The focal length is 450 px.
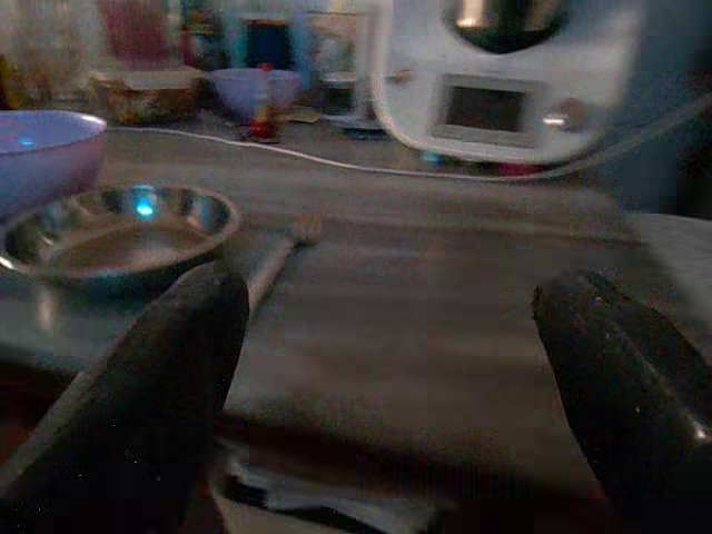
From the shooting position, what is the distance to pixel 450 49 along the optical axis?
537 millimetres

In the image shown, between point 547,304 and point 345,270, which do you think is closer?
point 547,304

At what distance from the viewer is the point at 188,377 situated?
0.070 m

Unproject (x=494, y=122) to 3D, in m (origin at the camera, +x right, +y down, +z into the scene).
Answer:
(0.158, -0.157, 0.513)

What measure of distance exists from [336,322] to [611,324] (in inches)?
7.62

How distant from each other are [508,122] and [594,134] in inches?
3.53

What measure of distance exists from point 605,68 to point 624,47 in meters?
0.031

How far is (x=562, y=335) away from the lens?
87 millimetres

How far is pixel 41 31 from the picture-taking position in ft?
2.222

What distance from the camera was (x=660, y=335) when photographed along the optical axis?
6.9cm

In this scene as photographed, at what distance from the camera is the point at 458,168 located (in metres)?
0.542

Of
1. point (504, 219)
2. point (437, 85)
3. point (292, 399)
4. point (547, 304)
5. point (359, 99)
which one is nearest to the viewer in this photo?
point (547, 304)

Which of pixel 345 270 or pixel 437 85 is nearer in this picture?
pixel 345 270

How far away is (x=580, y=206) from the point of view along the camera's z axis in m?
0.451

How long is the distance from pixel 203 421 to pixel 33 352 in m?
0.199

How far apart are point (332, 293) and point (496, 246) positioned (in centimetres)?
14.9

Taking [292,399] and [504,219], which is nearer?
[292,399]

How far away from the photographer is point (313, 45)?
2.363 feet

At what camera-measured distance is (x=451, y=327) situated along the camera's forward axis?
256 millimetres

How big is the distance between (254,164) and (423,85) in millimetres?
222

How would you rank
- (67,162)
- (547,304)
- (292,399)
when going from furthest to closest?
1. (67,162)
2. (292,399)
3. (547,304)

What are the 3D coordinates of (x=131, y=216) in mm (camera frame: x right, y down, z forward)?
(-164, -32, 329)

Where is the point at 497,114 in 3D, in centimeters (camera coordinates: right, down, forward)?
(16.3, -16.7, 51.5)
